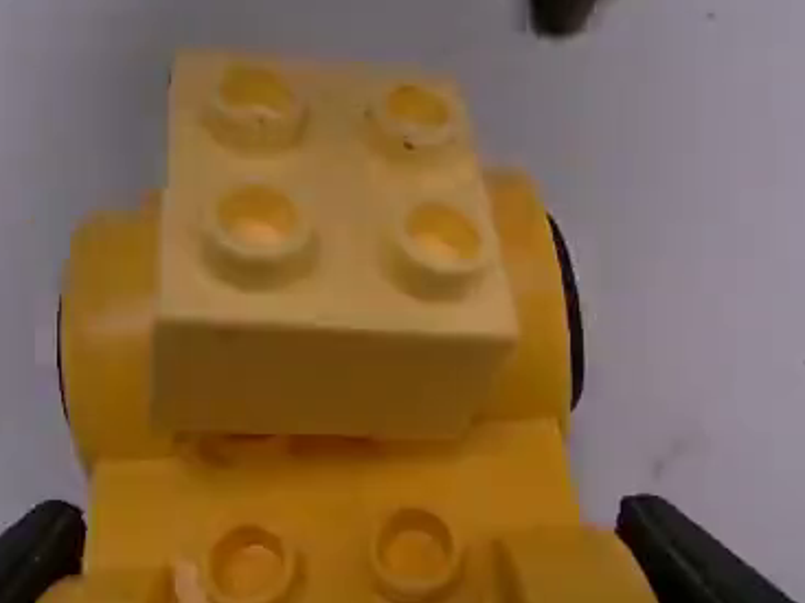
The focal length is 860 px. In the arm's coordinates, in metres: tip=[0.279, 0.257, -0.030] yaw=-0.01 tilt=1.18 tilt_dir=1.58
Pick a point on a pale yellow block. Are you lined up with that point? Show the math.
Pale yellow block: pixel (319, 235)
Going straight down, the gripper lands at: (360, 549)
Error right in the image: about -0.001 m
Error up in the image: about 0.014 m
Image right, in the arm's axes = (cos(yaw), sin(yaw)) = (cos(-0.01), sin(-0.01)) = (1.000, -0.010)
Image up, in the arm's axes = (-sin(yaw), cos(yaw)) = (0.010, 1.000)
Move = error right * image right + error up * image up = -0.001 * (1.000, -0.010) + 0.014 * (0.010, 1.000) = (-0.001, 0.014) m
New position = tip + move = (0.279, 0.257) + (-0.001, 0.014) = (0.278, 0.271) m
Length of the move = sqrt((-0.001)^2 + 0.014^2) = 0.014 m
Lined up (within 0.02 m)? 0.014 < 0.02, so yes
